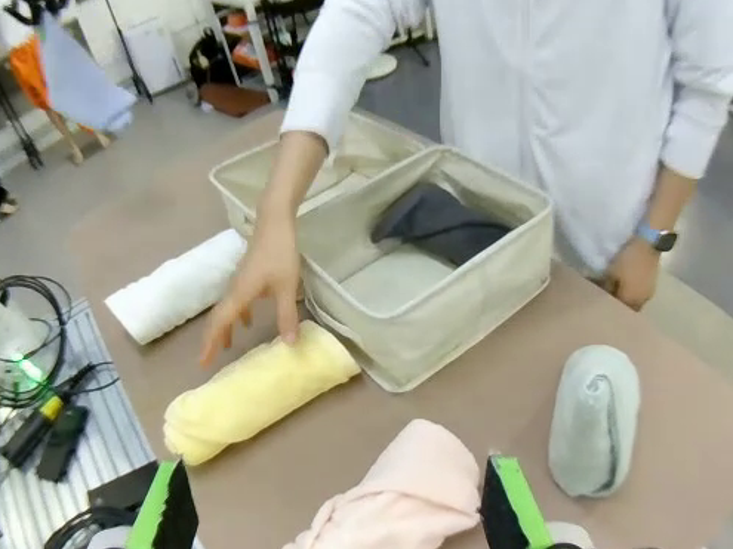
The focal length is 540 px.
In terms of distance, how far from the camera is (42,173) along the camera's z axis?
11.215 ft

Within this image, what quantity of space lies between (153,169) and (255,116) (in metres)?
0.727

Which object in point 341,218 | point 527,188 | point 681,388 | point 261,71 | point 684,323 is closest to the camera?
point 681,388

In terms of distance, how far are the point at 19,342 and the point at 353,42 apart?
800 mm

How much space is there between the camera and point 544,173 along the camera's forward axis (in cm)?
70.3

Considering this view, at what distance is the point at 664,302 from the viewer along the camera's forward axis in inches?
68.78

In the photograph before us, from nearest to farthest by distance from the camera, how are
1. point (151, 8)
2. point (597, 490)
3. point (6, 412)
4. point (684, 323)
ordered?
point (597, 490) → point (6, 412) → point (684, 323) → point (151, 8)

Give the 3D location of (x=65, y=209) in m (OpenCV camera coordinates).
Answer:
(-1.847, -0.430, 2.945)

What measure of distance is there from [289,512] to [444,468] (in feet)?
0.607

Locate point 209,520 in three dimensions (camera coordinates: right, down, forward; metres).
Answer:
(-0.175, 0.274, 0.539)

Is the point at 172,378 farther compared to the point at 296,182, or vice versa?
the point at 172,378

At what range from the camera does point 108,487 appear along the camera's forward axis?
725 millimetres

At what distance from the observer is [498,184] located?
0.690 metres

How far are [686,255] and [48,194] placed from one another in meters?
3.666

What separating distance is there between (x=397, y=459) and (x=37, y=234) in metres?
3.093

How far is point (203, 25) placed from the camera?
4.091 meters

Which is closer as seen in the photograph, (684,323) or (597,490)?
(597,490)

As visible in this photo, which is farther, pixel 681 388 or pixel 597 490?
pixel 681 388

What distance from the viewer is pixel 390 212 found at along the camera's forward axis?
2.481 ft

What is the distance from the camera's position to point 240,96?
3.487 metres

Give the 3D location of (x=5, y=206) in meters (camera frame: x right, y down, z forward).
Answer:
(-2.402, -0.499, 3.005)

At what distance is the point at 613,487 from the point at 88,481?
2.538ft

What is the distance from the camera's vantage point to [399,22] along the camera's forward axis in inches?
26.32
